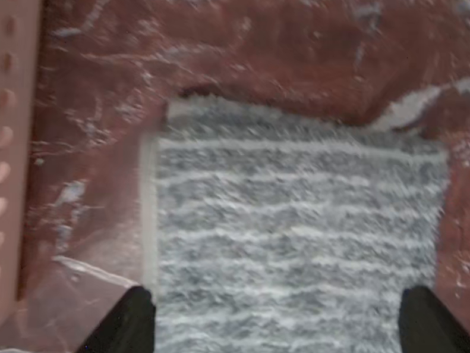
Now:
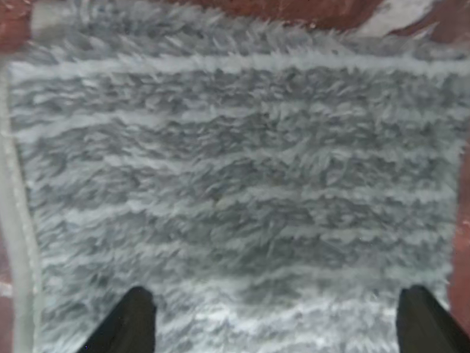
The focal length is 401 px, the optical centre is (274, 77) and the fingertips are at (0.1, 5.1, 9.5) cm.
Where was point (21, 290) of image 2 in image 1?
[146, 280]
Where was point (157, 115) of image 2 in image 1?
[239, 175]
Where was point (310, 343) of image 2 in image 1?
[330, 344]
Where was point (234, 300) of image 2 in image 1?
[279, 303]
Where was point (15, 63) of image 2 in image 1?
[161, 139]
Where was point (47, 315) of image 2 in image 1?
[160, 298]
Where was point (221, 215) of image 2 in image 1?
[274, 243]
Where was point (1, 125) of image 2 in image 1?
[151, 175]
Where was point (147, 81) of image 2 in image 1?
[234, 154]
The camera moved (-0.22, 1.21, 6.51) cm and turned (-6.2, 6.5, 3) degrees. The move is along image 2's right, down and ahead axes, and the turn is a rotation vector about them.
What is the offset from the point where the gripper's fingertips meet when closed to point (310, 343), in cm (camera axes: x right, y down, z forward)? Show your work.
In image 1: (330, 344)
Lens distortion: small, but non-square pixels can throw off triangulation
Estimated depth ~ 12.7 cm
Right of the camera ~ 1.1 cm
Down from the camera ~ 7.9 cm
Offset = (right, down, depth) - fingertips = (1.1, 7.9, 12.7) - (0.1, 5.1, 9.5) = (1.0, 2.8, 3.2) cm
Between the fingers? no
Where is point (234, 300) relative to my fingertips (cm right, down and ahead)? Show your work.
In image 1: (279, 303)
Lens distortion: small, but non-square pixels can throw off triangulation
Estimated depth ~ 12.3 cm
Right of the camera ~ -1.2 cm
Down from the camera ~ 6.4 cm
Offset = (right, down, depth) - fingertips = (-1.2, 6.4, 12.3) - (0.1, 5.1, 9.5) = (-1.3, 1.3, 2.8) cm
Between the fingers? no
